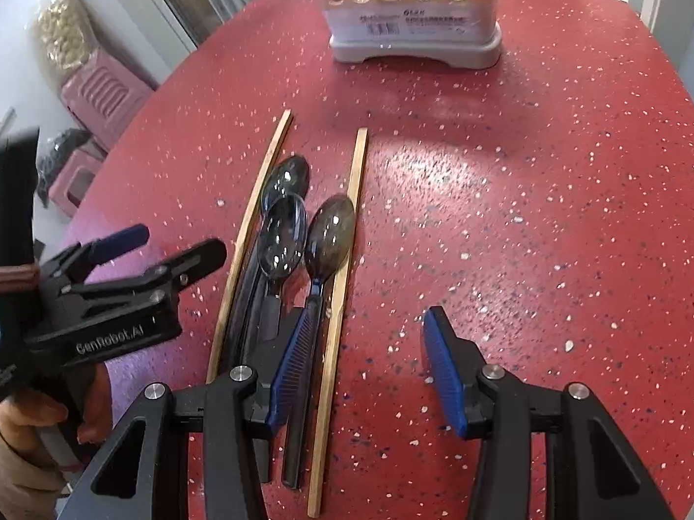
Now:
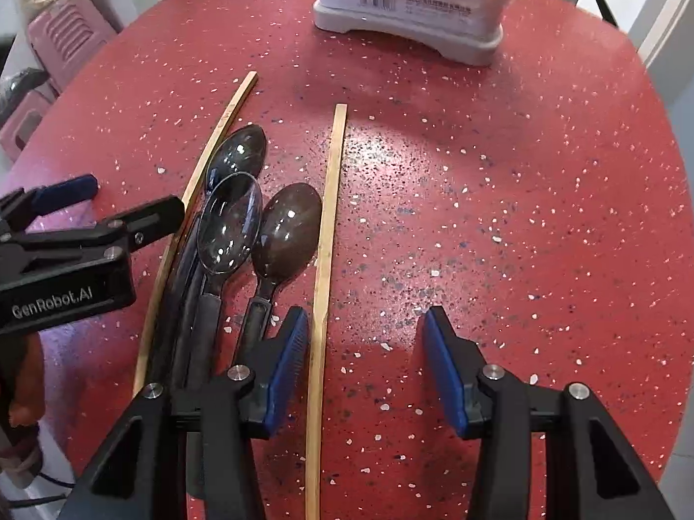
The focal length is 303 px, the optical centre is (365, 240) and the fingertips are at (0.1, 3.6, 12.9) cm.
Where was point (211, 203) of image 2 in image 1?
[268, 222]
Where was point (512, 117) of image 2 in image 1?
[521, 109]
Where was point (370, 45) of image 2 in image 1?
[386, 69]
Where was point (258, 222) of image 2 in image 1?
[305, 233]
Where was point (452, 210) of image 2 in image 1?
[474, 200]
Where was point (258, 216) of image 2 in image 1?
[305, 229]
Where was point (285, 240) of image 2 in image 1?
[333, 244]
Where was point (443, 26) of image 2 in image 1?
[444, 38]
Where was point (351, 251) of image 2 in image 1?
[390, 246]
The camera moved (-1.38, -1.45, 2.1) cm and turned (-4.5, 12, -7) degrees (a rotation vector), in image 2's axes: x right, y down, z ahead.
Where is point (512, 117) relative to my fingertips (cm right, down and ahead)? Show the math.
In image 1: (521, 109)
Lens distortion: too large to triangulate
Estimated depth ≈ 17.1 cm
Right of the camera ≈ 9.6 cm
Down from the camera ≈ -8.1 cm
From the fingertips = (right, down, depth) − fingertips = (9.6, -8.1, 17.1) − (0.1, 3.6, 12.9) = (9.5, -11.7, 4.2) cm
Between the fingers? no
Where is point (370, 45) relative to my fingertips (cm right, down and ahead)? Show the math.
In image 1: (386, 69)
Lens distortion: too large to triangulate
Estimated depth ≈ 19.8 cm
Right of the camera ≈ 0.4 cm
Down from the camera ≈ -15.0 cm
From the fingertips = (right, down, depth) − fingertips = (0.4, -15.0, 19.8) − (0.1, 3.6, 12.9) = (0.3, -18.6, 6.9) cm
Between the fingers? no
